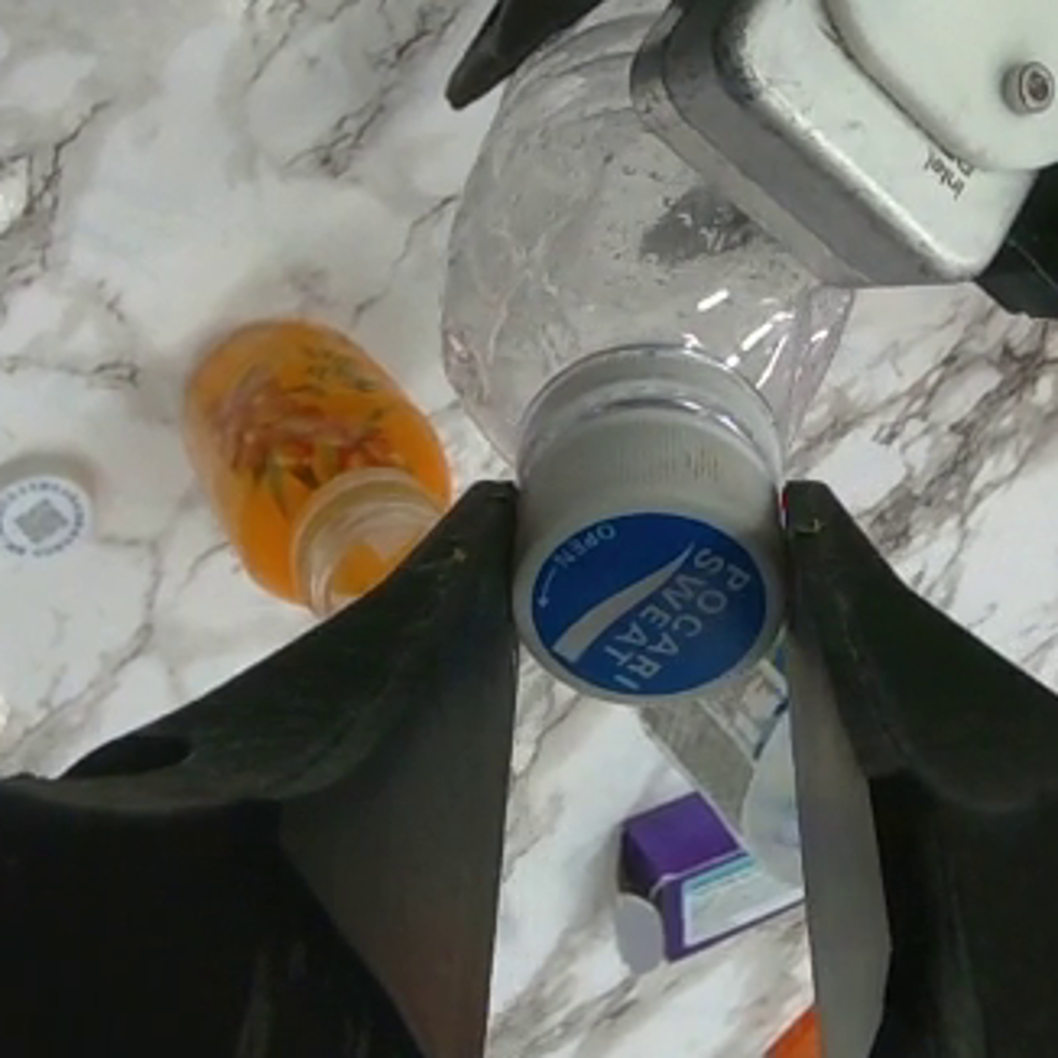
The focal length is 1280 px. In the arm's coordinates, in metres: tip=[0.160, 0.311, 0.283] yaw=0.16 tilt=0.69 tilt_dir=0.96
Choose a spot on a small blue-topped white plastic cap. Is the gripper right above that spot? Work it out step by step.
Small blue-topped white plastic cap: pixel (650, 465)
Where the gripper would land: (654, 512)
Gap right in the image ≈ -0.007 m
Gap up in the image ≈ 0.013 m
Image right, in the arm's axes = (cos(yaw), sin(yaw)) = (cos(0.16), sin(0.16)) = (0.987, 0.159)
Image up, in the arm's axes = (-sin(yaw), cos(yaw)) = (-0.159, 0.987)
Move = gap right × image right + gap up × image up = -0.007 × (0.987, 0.159) + 0.013 × (-0.159, 0.987) = (-0.009, 0.012) m
Target = tip + move = (0.160, 0.311) + (-0.009, 0.012) = (0.151, 0.323) m
Distance to move = √((-0.009)² + 0.012²) = 0.015 m
Lined up (within 0.02 m)? 0.015 < 0.02, so yes
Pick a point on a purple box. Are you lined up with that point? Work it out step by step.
Purple box: pixel (692, 890)
Where the gripper would land: (654, 512)
Gap right in the image ≈ 0.129 m
Gap up in the image ≈ -0.330 m
Image right, in the arm's axes = (cos(yaw), sin(yaw)) = (cos(0.16), sin(0.16)) = (0.987, 0.159)
Image up, in the arm's axes = (-sin(yaw), cos(yaw)) = (-0.159, 0.987)
Move = gap right × image right + gap up × image up = 0.129 × (0.987, 0.159) + (-0.330) × (-0.159, 0.987) = (0.180, -0.305) m
Target = tip + move = (0.160, 0.311) + (0.180, -0.305) = (0.340, 0.006) m
Distance to move = √(0.180² + (-0.305)²) = 0.354 m
Lined up (within 0.02 m)? 0.354 ≥ 0.02, so no
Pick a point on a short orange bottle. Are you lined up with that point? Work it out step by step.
Short orange bottle: pixel (319, 465)
Where the gripper would land: (654, 512)
Gap right in the image ≈ -0.001 m
Gap up in the image ≈ -0.077 m (as if seen from straight overhead; perspective puts the point's pixel above the landing spot)
Image right, in the arm's axes = (cos(yaw), sin(yaw)) = (cos(0.16), sin(0.16)) = (0.987, 0.159)
Image up, in the arm's axes = (-sin(yaw), cos(yaw)) = (-0.159, 0.987)
Move = gap right × image right + gap up × image up = -0.001 × (0.987, 0.159) + (-0.077) × (-0.159, 0.987) = (0.011, -0.076) m
Target = tip + move = (0.160, 0.311) + (0.011, -0.076) = (0.171, 0.235) m
Distance to move = √(0.011² + (-0.076)²) = 0.077 m
Lined up (within 0.02 m)? 0.077 ≥ 0.02, so no
